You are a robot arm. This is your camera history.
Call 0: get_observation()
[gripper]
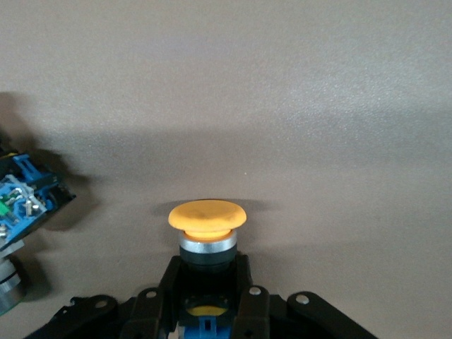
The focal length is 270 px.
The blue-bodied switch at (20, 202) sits 130 millimeters from the camera.
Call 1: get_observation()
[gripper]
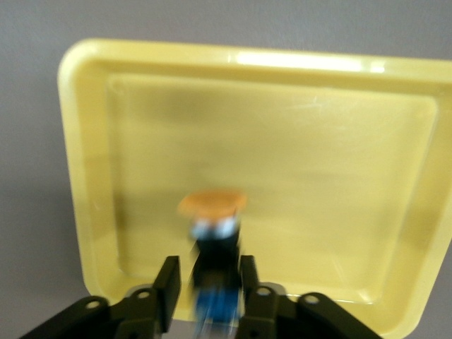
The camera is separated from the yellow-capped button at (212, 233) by 160 millimeters.
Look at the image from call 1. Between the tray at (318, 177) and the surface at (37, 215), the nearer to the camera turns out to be the tray at (318, 177).
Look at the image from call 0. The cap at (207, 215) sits 137 millimeters from the camera.
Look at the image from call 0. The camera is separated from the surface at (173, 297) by 128 millimeters.
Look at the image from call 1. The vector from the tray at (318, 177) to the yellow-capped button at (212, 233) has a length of 130 millimeters.
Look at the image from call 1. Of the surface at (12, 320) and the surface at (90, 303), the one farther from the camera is the surface at (12, 320).
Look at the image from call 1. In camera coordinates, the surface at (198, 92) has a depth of 234 millimeters.
